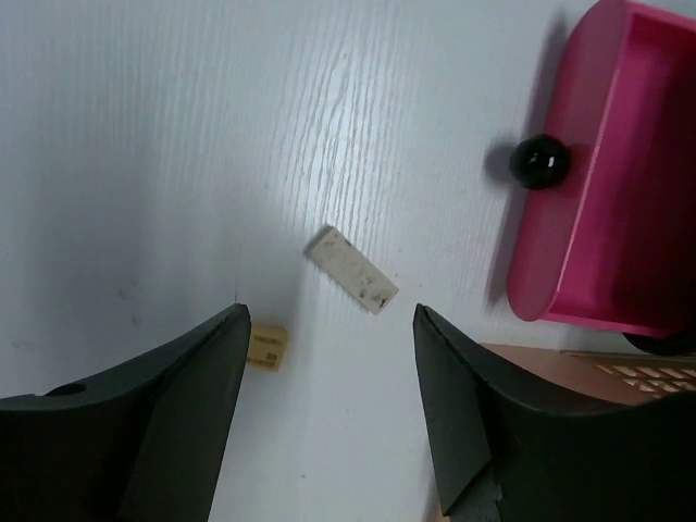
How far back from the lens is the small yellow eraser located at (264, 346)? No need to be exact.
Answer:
The estimated depth of the small yellow eraser located at (264, 346) from the camera is 0.23 m.
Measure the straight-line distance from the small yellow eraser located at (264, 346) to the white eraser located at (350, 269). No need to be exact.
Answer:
A straight line from the small yellow eraser located at (264, 346) to the white eraser located at (350, 269) would be 0.06 m long.
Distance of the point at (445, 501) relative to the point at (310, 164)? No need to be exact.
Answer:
Going straight from the point at (310, 164) to the point at (445, 501) covers 0.17 m.
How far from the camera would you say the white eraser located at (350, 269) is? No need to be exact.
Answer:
From the viewpoint of this photo, the white eraser located at (350, 269) is 0.23 m away.
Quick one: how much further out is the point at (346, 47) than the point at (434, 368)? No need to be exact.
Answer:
The point at (346, 47) is farther from the camera than the point at (434, 368) by 0.10 m.
